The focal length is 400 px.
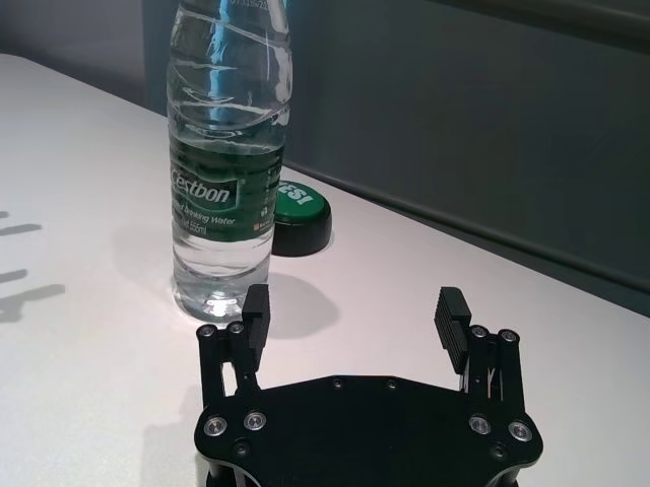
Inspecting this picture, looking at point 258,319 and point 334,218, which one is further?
point 334,218

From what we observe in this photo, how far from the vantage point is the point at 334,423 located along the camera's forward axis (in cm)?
10.3

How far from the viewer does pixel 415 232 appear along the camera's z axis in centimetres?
41.9

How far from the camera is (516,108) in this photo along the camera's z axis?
2.120 ft

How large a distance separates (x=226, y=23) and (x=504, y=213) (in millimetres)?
677

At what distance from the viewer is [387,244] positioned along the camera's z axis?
1.279 ft

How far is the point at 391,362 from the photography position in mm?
266

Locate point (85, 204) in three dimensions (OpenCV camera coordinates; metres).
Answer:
(-0.211, -0.038, 0.346)

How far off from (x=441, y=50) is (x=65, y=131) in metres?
0.559

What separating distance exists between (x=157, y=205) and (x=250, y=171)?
0.203 metres

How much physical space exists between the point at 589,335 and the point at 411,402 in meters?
0.300

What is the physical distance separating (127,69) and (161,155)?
0.268m

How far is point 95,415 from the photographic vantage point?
199 mm

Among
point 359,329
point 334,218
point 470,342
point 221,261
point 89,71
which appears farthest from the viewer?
point 89,71

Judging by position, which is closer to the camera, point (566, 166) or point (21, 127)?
point (21, 127)

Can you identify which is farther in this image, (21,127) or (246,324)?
(21,127)

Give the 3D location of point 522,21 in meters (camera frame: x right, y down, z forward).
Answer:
(0.285, -0.330, 0.578)

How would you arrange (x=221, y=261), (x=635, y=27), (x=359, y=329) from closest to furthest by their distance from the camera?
(x=221, y=261) < (x=359, y=329) < (x=635, y=27)

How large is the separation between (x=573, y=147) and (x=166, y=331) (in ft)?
2.200

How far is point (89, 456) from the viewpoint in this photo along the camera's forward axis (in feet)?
0.603

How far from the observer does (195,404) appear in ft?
0.703

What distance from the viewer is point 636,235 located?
0.669 meters

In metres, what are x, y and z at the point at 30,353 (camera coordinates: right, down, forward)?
(-0.165, 0.059, 0.220)
